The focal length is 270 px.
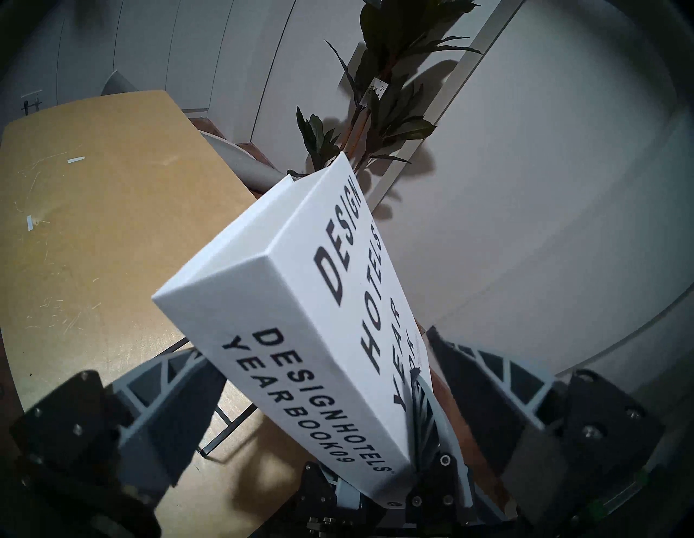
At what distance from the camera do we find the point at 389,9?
73.1 cm

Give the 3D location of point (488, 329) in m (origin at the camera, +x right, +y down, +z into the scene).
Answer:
(0.740, 0.312, 1.248)

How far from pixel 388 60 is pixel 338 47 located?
0.662 m

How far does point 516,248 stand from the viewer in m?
1.213

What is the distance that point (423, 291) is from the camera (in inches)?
64.99

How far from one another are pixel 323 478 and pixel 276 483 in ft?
0.852

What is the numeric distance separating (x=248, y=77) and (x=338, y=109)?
89.1 centimetres

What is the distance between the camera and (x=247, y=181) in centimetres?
171.3

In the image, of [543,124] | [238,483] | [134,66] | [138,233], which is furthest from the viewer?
[134,66]

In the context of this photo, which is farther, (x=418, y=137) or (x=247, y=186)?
(x=247, y=186)

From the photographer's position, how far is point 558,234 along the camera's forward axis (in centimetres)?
106.9

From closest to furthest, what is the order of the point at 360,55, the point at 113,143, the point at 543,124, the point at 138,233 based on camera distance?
the point at 138,233 → the point at 113,143 → the point at 543,124 → the point at 360,55

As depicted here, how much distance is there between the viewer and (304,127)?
1.223 metres

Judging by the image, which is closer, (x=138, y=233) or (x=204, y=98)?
(x=138, y=233)

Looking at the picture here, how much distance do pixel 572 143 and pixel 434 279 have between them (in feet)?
3.188

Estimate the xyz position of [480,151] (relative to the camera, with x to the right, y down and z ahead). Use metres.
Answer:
(0.669, -0.546, 1.175)

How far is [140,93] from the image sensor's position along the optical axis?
2.493ft

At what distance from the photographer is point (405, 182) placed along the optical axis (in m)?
1.480

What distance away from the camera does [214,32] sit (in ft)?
5.263

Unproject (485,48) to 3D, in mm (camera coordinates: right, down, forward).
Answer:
(638, -948, 951)

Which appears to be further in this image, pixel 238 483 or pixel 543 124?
pixel 543 124

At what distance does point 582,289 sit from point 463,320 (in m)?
0.559

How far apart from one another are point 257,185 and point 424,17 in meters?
1.339
